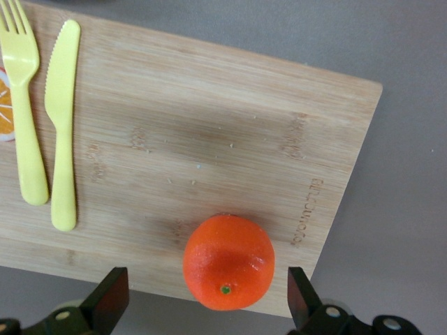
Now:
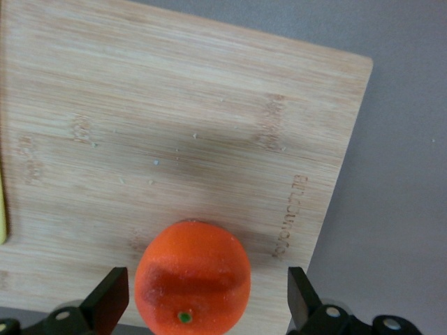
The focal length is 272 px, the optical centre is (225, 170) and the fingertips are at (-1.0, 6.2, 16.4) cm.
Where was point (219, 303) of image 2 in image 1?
[251, 280]
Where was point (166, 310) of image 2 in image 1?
[210, 284]
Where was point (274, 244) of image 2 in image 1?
[293, 234]
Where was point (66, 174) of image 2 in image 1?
[124, 175]
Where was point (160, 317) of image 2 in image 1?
[206, 289]
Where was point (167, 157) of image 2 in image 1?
[208, 162]
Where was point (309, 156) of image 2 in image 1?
[325, 163]
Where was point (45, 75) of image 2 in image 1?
[111, 95]
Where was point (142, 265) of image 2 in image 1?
[189, 250]
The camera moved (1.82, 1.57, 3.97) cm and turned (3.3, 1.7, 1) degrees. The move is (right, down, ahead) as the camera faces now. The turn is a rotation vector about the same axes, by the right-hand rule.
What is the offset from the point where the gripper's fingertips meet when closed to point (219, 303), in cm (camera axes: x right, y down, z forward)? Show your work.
In image 1: (251, 280)
Lens distortion: small
Corrected for the turn = (251, 280) rotated by (-3.3, -1.7, -1) degrees = (246, 298)
Shift in x = 246 - 219 = 27 px
Pixels from centre = 246 - 225 = 21 px
Depth = (focal length * move right - pixels from centre * move ahead) / shift = (272 * 1.82 - 21 * 3.97) / 27 = (495.04 - 83.37) / 27 = 411.67 / 27 = 15.2 cm
Right of the camera = (x - centre x) * depth / focal length = (219 - 225) * 15.2 / 272 = -0.3 cm
Down from the camera = (y - centre y) * depth / focal length = (303 - 170) * 15.2 / 272 = 7.4 cm
From the fingertips = (right, down, depth) - fingertips = (-0.3, 7.4, 15.2) - (-1.0, 6.2, 16.4) = (0.7, 1.2, -1.2) cm
Is that point where the fingertips would close? maybe
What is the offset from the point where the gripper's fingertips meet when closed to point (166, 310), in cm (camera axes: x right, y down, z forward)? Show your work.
In image 1: (210, 284)
Lens distortion: small
Corrected for the turn = (210, 284) rotated by (-3.3, -1.7, -1) degrees = (204, 303)
Shift in x = 204 - 166 = 38 px
Pixels from centre = 204 - 225 = -21 px
Depth = (focal length * move right - pixels from centre * move ahead) / shift = (272 * 1.82 - (-21) * 3.97) / 38 = (495.04 - (-83.37)) / 38 = 578.41 / 38 = 15.2 cm
Right of the camera = (x - centre x) * depth / focal length = (166 - 225) * 15.2 / 272 = -3.3 cm
Down from the camera = (y - centre y) * depth / focal length = (310 - 170) * 15.2 / 272 = 7.8 cm
From the fingertips = (right, down, depth) - fingertips = (-3.3, 7.8, 15.2) - (-1.0, 6.2, 16.4) = (-2.3, 1.6, -1.2) cm
Is that point where the fingertips would close? maybe
